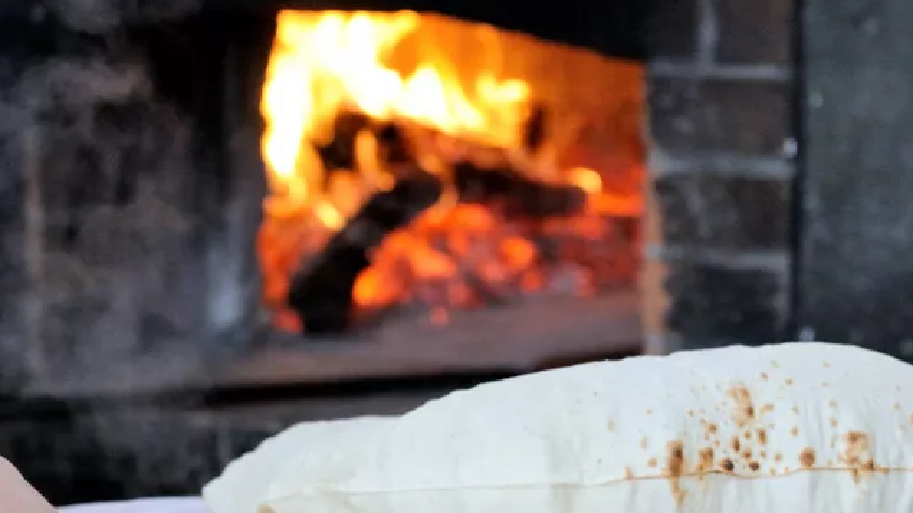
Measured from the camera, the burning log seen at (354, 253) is 2.55 meters away.
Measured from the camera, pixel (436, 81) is 2.51 meters away.
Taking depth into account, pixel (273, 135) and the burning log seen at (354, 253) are 0.16 meters apart.
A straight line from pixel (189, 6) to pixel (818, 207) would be 0.59 meters long.
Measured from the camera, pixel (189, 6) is 2.28 meters away.
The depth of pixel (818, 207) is 2.28 meters.
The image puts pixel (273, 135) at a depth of 2.46 meters.
